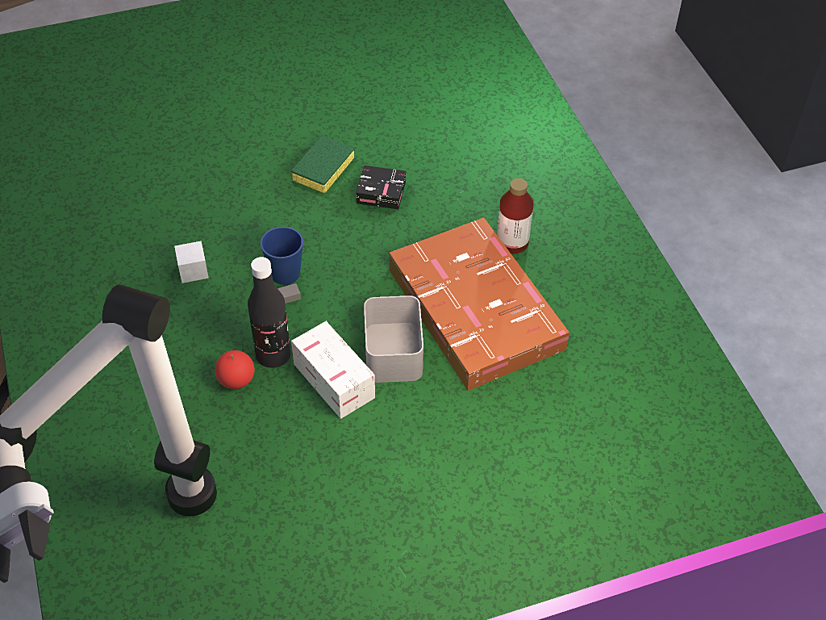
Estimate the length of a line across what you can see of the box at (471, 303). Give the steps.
Physical size ~ 20.1 cm
Edge pixels: (429, 332), (522, 271)
Size in pixels = sqrt((522 - 429)**2 + (332 - 271)**2) = 111 px
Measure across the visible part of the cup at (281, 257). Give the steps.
Physical size ~ 10.1 cm
Edge pixels: (281, 227), (281, 284)
Size in pixels = 284 - 227 = 57 px
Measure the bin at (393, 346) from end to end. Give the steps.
Physical size ~ 14.7 cm
Edge pixels: (392, 296), (395, 381)
Size in pixels = sqrt((395 - 392)**2 + (381 - 296)**2) = 85 px
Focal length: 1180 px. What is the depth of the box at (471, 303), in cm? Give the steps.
Depth = focal length * physical size / size in pixels = 1180 * 20.1 / 111 = 213.7 cm
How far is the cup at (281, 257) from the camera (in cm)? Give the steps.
Depth = focal length * physical size / size in pixels = 1180 * 10.1 / 57 = 209.1 cm
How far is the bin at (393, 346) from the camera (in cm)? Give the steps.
Depth = focal length * physical size / size in pixels = 1180 * 14.7 / 85 = 204.1 cm
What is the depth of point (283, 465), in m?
1.875
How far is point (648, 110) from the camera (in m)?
3.794
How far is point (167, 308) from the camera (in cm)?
147.5
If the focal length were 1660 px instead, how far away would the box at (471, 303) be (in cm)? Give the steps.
Depth = focal length * physical size / size in pixels = 1660 * 20.1 / 111 = 300.6 cm
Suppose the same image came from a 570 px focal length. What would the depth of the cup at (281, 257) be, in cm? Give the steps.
Depth = focal length * physical size / size in pixels = 570 * 10.1 / 57 = 101.0 cm
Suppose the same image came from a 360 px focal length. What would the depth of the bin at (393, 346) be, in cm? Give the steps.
Depth = focal length * physical size / size in pixels = 360 * 14.7 / 85 = 62.3 cm
